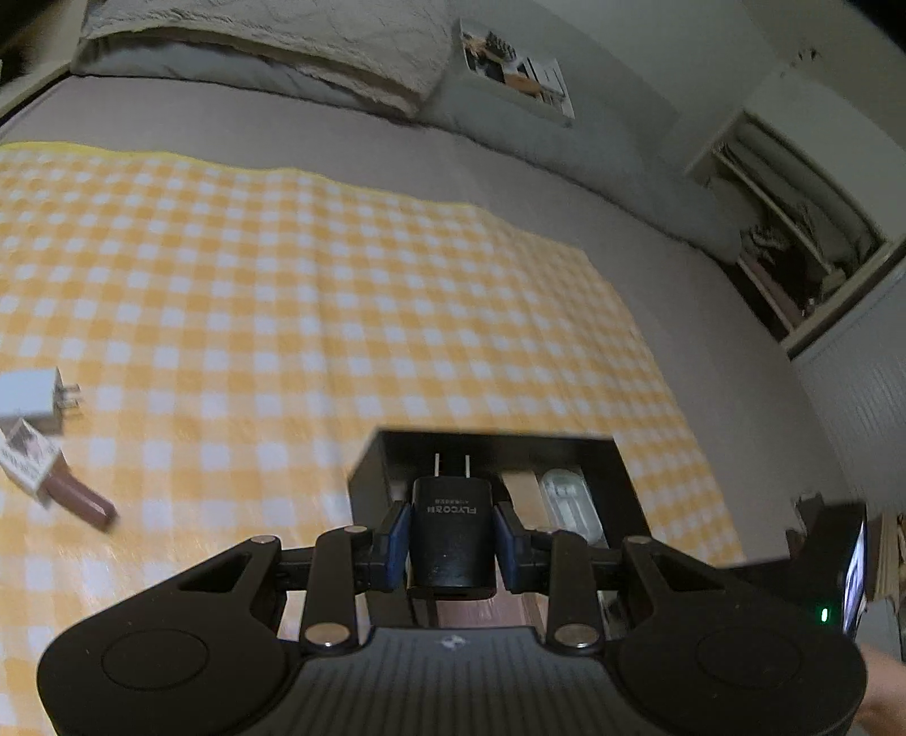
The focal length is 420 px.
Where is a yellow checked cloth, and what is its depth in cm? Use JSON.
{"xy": [283, 283], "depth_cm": 34.7}
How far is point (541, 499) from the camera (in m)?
0.32
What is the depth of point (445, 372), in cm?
37.7
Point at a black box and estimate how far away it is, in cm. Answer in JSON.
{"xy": [367, 464], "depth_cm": 23.9}
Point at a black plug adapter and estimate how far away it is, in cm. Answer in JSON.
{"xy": [452, 531], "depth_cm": 13.6}
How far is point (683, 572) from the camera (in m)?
0.08
